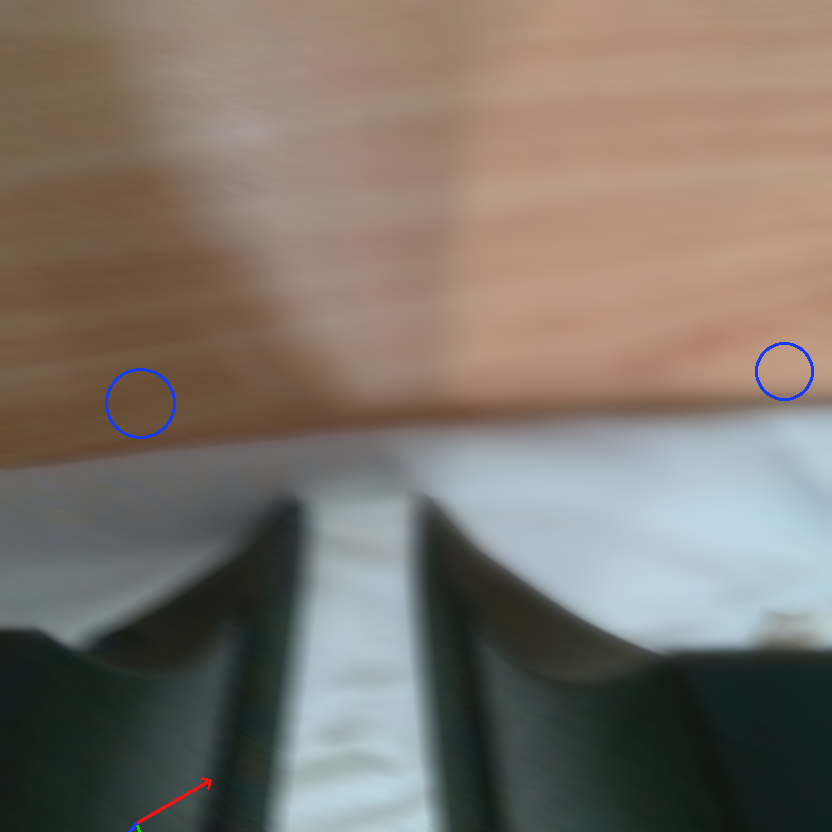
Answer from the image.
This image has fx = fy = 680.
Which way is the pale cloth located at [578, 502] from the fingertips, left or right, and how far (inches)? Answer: right 2.5
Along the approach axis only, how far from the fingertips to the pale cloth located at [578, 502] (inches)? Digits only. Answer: 1.1
